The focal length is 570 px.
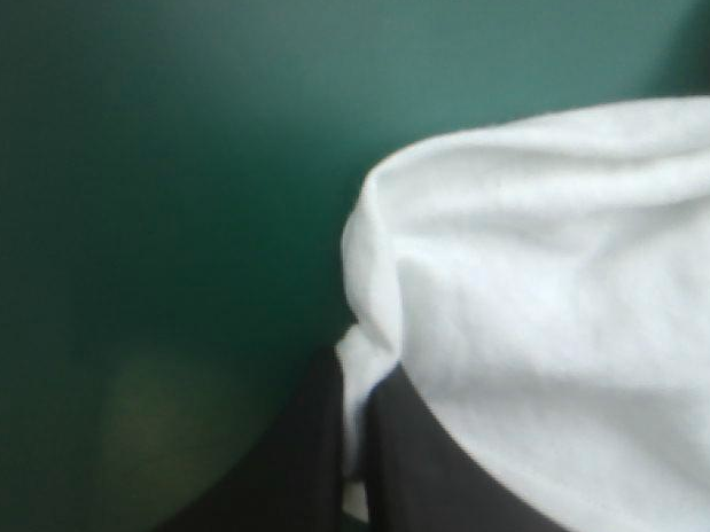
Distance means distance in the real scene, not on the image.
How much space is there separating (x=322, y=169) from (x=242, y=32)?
31mm

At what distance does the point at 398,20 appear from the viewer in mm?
111

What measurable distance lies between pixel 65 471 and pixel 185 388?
32 millimetres

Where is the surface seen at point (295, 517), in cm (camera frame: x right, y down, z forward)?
(-0.7, 2.7, 6.4)

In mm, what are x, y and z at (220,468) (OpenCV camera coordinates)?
(-29, 44, 126)

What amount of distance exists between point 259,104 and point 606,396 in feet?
0.308

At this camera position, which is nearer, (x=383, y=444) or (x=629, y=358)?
(x=383, y=444)

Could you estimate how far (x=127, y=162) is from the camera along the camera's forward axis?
0.367 feet

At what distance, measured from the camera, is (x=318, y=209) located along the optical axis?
11.6 centimetres

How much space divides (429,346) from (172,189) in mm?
61

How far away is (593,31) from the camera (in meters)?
0.113

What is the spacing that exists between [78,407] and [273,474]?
6.7 centimetres

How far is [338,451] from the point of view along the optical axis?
91 millimetres

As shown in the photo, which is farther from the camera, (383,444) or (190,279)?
(190,279)

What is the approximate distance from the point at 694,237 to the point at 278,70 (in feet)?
0.301

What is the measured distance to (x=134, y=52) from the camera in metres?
0.108

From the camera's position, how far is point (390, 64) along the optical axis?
112mm

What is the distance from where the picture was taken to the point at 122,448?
124mm

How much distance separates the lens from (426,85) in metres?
0.113

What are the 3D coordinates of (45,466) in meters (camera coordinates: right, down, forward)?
(-0.066, 0.043, 0.124)

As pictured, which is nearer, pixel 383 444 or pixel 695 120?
pixel 383 444
